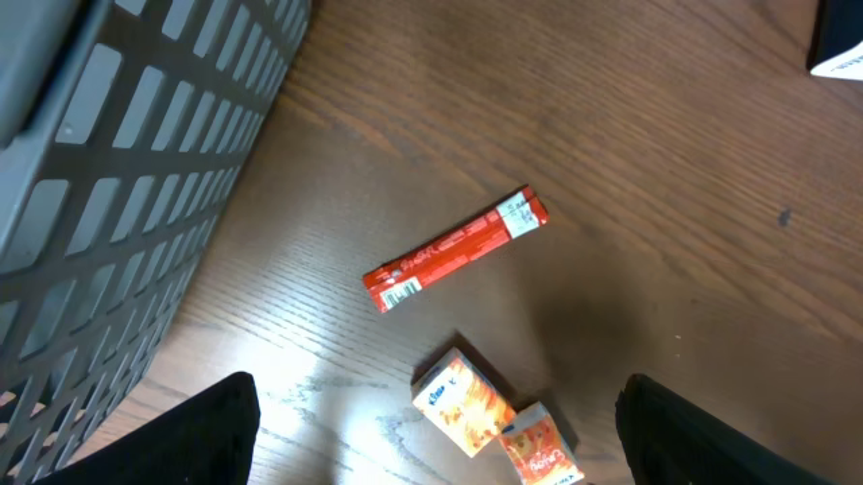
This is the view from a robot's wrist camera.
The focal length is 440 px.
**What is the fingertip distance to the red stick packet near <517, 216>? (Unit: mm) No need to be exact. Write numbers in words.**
two hundred seventy-seven millimetres

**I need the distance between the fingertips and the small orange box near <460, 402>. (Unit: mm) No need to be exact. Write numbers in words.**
two hundred seventy-nine millimetres

